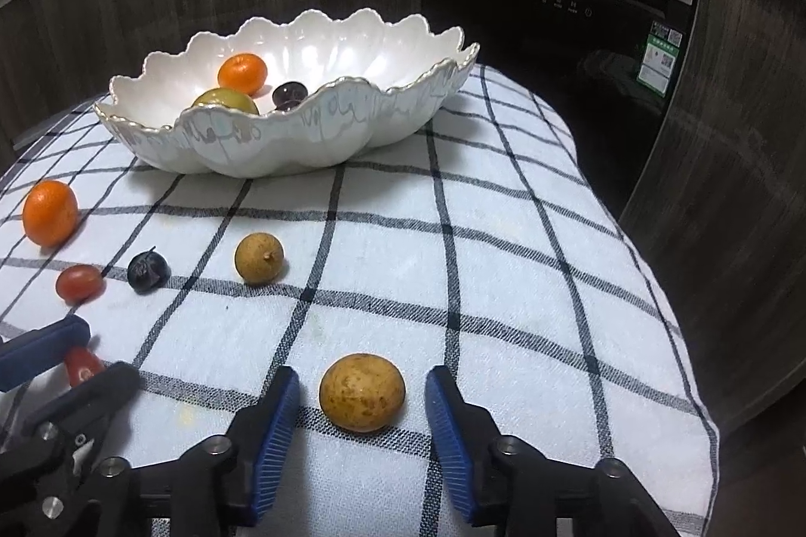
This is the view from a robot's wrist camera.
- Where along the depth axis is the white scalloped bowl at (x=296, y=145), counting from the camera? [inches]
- 6.7 in
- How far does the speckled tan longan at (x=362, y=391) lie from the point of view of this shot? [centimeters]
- 10.5 cm
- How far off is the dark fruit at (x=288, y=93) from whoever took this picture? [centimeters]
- 25.5 cm
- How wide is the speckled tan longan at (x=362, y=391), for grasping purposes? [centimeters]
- 2.7 cm
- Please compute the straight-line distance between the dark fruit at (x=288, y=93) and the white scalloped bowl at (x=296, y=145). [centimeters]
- 11.6 cm
